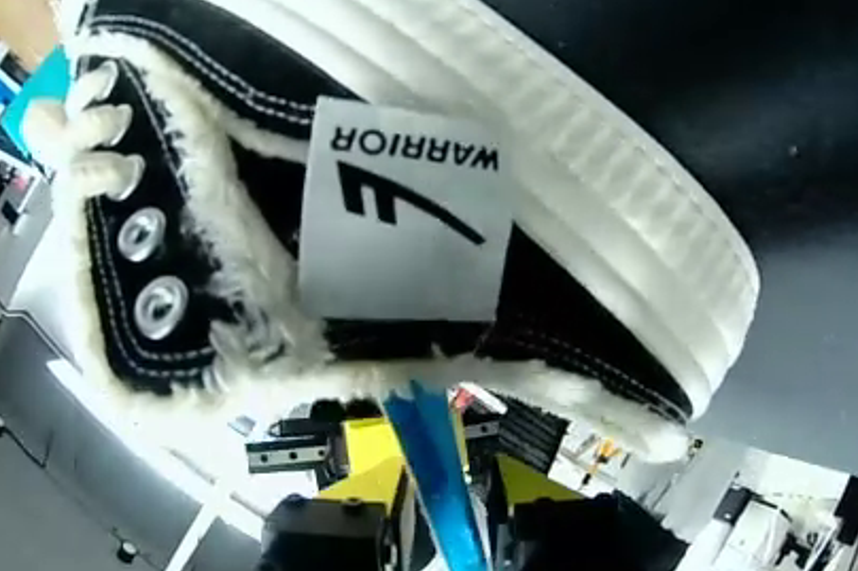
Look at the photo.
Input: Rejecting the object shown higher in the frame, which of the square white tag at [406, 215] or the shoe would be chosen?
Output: the square white tag
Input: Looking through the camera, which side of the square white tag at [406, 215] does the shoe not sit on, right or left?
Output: right
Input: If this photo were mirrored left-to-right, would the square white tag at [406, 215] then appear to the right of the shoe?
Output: no
